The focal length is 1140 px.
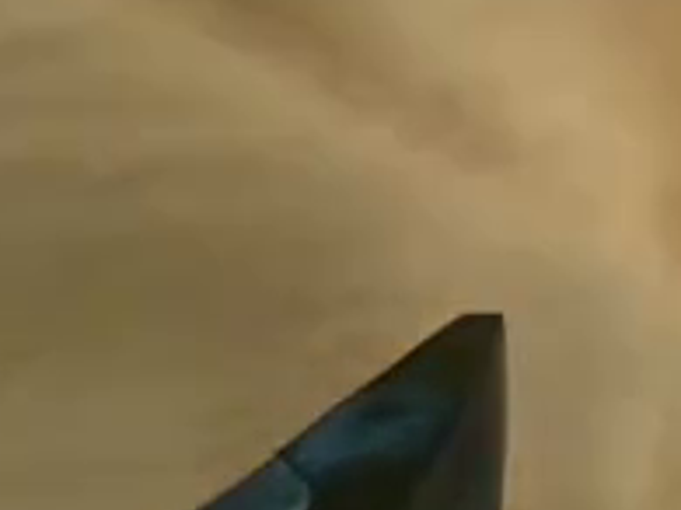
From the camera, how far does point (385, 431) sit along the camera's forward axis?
0.081 meters

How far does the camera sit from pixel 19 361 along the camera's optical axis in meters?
0.166

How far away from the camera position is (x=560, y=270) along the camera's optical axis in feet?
0.591

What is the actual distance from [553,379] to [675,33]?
2.46 inches

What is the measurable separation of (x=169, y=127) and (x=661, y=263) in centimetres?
8.2

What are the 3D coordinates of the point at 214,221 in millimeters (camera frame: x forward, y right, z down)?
(171, -17, -5)

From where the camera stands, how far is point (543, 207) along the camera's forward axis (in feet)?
0.591

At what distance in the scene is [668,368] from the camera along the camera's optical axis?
0.603ft

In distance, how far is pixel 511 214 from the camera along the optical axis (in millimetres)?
179

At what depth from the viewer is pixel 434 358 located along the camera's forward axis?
0.310 feet

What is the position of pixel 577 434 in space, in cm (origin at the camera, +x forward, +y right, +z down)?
(18.2, 3.9, 2.9)

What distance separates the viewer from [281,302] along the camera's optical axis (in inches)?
6.88

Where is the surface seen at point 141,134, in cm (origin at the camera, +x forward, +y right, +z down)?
(16.6, -2.6, -1.7)

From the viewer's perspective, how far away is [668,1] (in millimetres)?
186

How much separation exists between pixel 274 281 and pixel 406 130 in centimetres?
3.0
